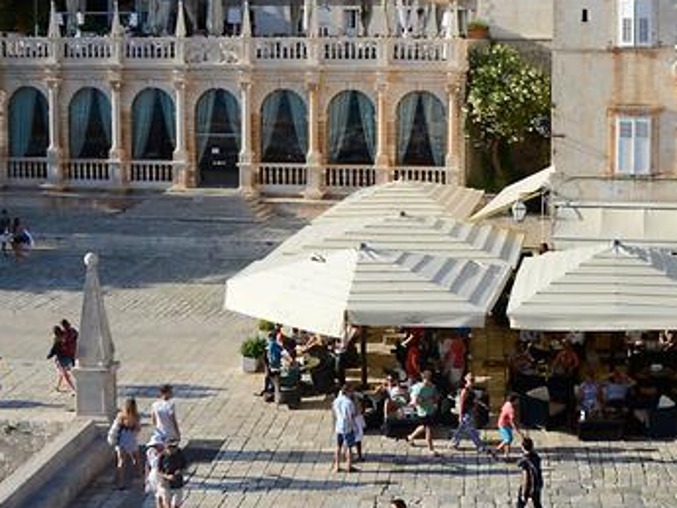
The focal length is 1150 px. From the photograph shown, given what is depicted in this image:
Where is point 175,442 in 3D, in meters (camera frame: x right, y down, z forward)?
(-2.40, 2.82, 18.51)

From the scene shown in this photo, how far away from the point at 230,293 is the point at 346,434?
14.4ft

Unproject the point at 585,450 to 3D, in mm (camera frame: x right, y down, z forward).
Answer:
(4114, 3265, 19126)

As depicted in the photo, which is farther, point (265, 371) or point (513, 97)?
point (513, 97)

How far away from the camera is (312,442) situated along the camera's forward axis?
788 inches

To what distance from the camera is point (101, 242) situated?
36.2 metres

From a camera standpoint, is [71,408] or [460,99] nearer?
[71,408]

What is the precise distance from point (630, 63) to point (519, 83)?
12.7 meters

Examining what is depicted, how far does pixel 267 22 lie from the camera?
59.7 meters

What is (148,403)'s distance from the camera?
2256 cm

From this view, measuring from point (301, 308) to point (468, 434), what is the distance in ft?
11.4

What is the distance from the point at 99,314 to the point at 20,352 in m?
7.26

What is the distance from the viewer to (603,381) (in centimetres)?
2074

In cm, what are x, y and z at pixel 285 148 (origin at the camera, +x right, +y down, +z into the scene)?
(-181, -375, 4095)

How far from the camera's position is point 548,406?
20199 mm

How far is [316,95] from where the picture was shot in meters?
39.6

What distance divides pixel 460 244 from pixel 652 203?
7142mm

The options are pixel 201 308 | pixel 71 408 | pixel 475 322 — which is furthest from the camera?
pixel 201 308

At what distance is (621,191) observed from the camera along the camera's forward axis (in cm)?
2715

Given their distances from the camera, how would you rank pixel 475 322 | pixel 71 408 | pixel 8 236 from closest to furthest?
pixel 475 322, pixel 71 408, pixel 8 236

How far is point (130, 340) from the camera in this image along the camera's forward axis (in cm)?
2712

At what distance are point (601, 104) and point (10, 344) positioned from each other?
47.8 ft

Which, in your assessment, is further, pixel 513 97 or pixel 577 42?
pixel 513 97
